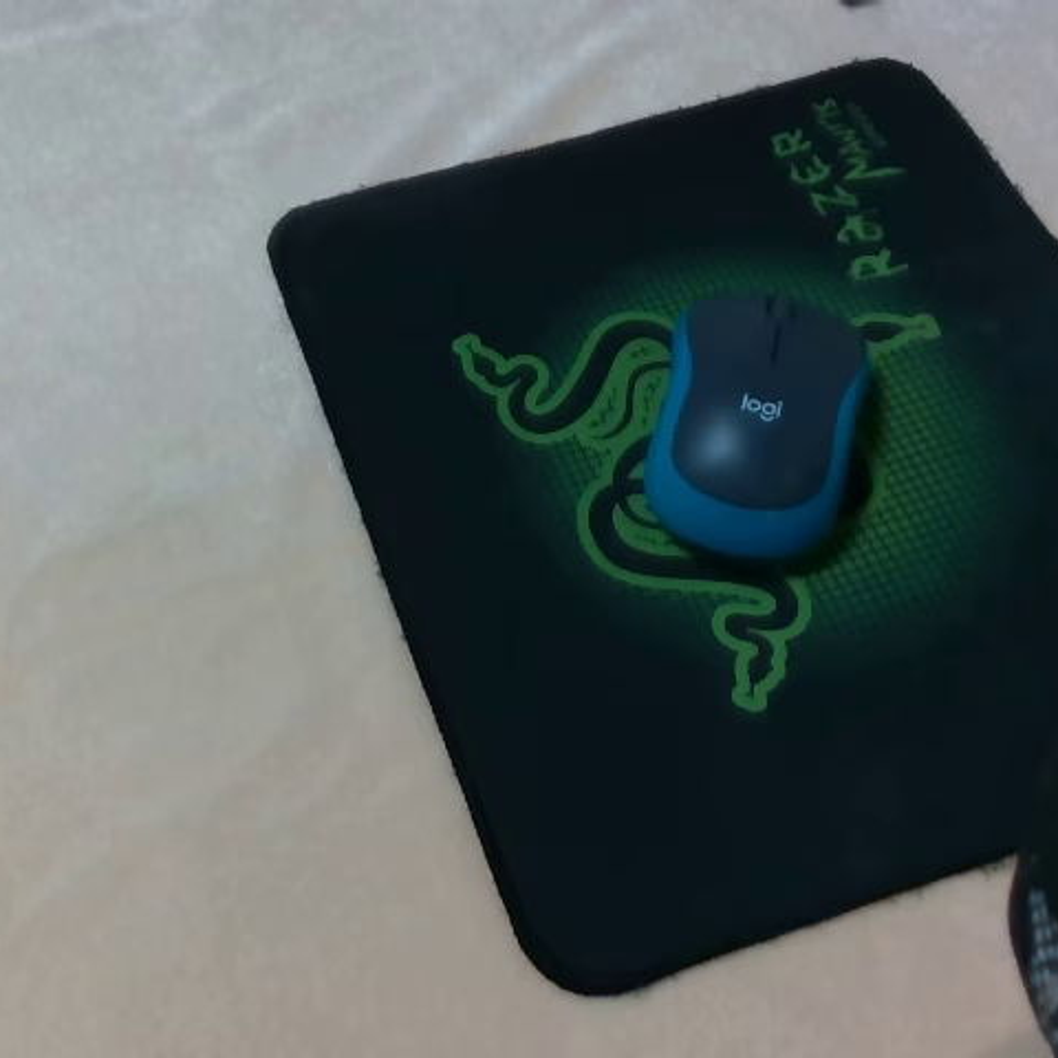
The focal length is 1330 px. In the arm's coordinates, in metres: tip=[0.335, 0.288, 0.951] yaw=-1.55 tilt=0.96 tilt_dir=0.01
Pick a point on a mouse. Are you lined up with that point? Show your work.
Mouse: pixel (752, 439)
Spot straight below the gripper: below the image
Error right in the image: about 0.096 m
Error up in the image: about 0.176 m
Image right, in the arm's axes = (cos(yaw), sin(yaw)) = (cos(-1.55), sin(-1.55)) = (0.021, -1.000)
Image up, in the arm's axes = (-sin(yaw), cos(yaw)) = (1.000, 0.021)
Move = error right * image right + error up * image up = 0.096 * (0.021, -1.000) + 0.176 * (1.000, 0.021) = (0.178, -0.092) m
New position = tip + move = (0.335, 0.288) + (0.178, -0.092) = (0.513, 0.196) m
Distance to move = sqrt(0.178^2 + (-0.092)^2) = 0.200 m
Lined up (within 0.02 m)? 0.200 >= 0.02, so no
